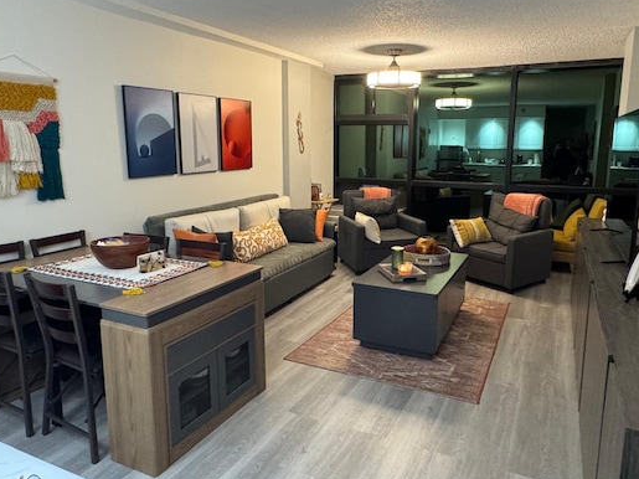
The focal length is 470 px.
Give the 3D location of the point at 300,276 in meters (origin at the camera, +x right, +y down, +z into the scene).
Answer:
(-0.18, 0.35, 4.64)

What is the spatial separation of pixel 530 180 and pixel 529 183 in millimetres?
37

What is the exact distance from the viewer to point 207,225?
14.1 ft

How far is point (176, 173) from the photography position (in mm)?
4412

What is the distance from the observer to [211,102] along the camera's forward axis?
15.4ft

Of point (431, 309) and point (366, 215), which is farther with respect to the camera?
point (366, 215)

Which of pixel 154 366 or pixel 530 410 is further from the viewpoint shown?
pixel 530 410

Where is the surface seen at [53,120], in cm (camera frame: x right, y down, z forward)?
(-181, -81, 331)

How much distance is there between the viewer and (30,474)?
1048mm

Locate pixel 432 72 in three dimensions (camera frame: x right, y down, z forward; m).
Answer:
(1.59, -2.35, 6.54)

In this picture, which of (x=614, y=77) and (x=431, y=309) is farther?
(x=614, y=77)

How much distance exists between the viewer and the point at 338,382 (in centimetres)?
313

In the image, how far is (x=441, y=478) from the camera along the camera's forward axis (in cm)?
225

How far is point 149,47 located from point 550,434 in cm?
405

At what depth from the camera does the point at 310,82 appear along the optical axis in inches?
254

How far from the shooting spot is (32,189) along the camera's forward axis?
3.24 meters

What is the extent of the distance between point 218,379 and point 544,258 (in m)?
3.83

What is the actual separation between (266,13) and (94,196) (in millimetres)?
1946

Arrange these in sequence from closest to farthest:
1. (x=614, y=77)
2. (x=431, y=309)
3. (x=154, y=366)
(x=154, y=366)
(x=431, y=309)
(x=614, y=77)

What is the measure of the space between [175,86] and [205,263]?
210 cm

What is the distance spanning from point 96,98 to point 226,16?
3.96 feet

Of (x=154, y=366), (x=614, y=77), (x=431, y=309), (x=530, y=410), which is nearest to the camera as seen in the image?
(x=154, y=366)

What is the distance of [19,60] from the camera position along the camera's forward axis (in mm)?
3103
